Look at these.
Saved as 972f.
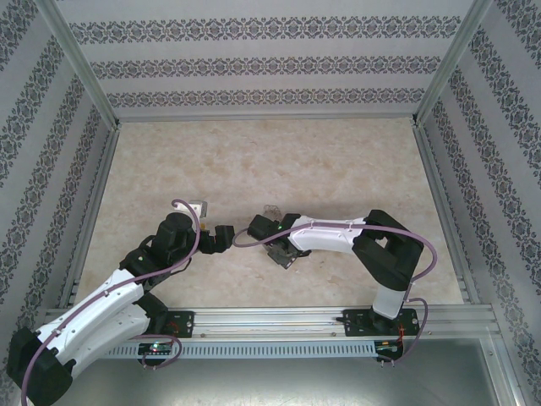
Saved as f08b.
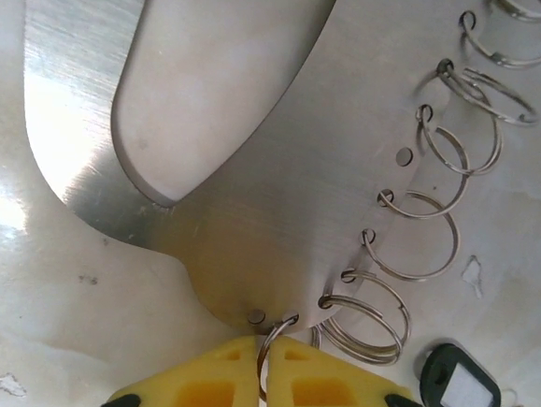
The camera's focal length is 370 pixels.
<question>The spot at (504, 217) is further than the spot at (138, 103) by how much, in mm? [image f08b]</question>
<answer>by 38 mm</answer>
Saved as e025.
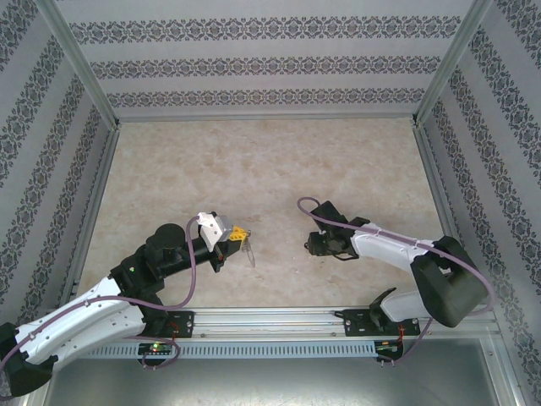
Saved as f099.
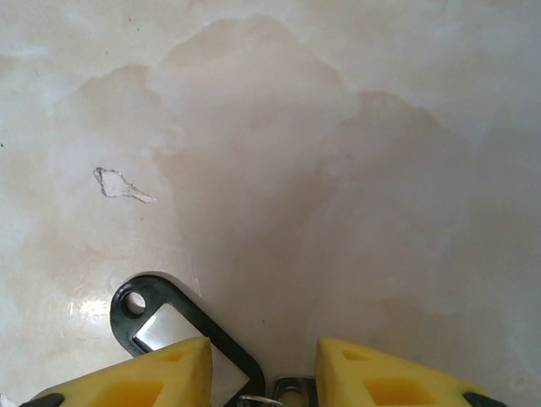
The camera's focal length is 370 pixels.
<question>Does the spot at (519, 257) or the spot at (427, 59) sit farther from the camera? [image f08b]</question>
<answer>Probably the spot at (519, 257).</answer>
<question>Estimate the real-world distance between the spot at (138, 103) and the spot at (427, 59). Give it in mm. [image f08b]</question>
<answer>Looks like 63 mm.</answer>
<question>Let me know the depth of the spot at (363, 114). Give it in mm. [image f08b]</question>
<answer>81 mm or so.</answer>
